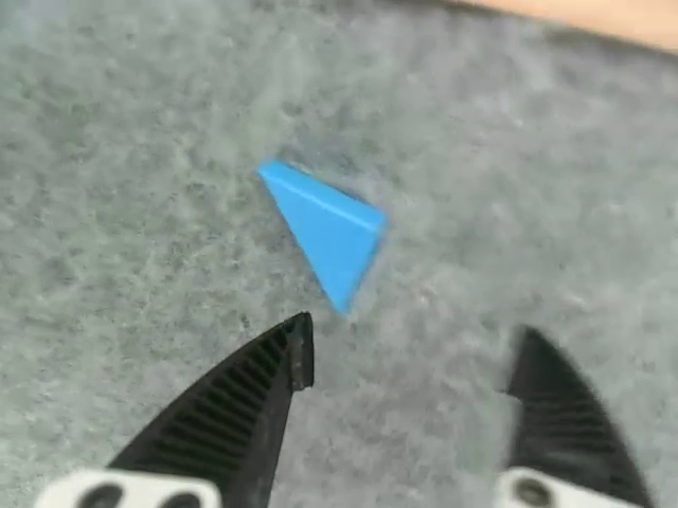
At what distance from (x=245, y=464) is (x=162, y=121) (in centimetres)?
8.7

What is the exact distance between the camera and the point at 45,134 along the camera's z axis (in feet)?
0.410

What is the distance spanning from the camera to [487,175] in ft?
0.427

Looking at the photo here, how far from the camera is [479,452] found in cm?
17.4

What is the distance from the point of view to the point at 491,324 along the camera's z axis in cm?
15.0

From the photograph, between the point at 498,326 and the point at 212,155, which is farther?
the point at 498,326

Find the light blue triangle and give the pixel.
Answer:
(328, 231)

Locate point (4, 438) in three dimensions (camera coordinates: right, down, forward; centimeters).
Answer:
(-12.6, 6.7, 17.3)

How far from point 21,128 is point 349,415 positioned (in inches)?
5.14

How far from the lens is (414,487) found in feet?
0.597

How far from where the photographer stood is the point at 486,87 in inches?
4.75

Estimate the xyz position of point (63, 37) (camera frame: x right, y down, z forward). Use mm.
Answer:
(-69, -52, 115)

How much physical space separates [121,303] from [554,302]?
133 millimetres

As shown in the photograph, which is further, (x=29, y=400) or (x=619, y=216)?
(x=29, y=400)

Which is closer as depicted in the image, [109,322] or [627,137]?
[627,137]

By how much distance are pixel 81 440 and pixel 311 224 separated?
0.404 feet

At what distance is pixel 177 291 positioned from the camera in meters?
0.146

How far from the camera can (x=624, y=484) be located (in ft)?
0.250
